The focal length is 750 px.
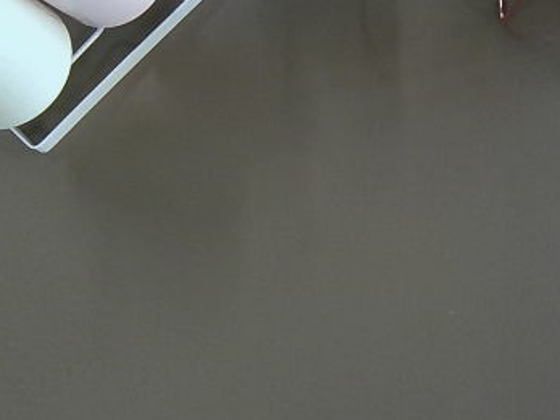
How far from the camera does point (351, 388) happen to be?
0.44 m

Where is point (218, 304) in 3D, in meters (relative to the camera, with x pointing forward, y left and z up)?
(0.459, 0.036, -0.056)

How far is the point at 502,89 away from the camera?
0.46 meters

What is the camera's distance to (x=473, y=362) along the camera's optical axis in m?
0.44

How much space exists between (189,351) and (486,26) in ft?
0.89

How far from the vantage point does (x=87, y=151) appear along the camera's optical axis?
481 millimetres

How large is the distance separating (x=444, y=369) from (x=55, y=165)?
0.882ft

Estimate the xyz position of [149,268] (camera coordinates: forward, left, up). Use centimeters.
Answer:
(46.7, 7.9, -3.5)

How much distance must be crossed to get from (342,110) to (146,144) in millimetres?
125

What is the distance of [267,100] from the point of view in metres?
0.47

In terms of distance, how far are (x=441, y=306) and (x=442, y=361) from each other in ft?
0.10

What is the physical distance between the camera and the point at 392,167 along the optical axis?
0.46 meters

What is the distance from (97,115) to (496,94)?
0.823 ft

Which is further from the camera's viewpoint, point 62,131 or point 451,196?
point 62,131

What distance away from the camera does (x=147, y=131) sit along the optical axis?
0.48 metres

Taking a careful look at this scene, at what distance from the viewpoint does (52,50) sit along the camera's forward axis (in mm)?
384

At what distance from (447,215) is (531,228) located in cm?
5.1

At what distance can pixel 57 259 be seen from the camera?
0.47 meters

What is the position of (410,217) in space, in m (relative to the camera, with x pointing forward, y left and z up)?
(0.452, -0.079, -0.004)
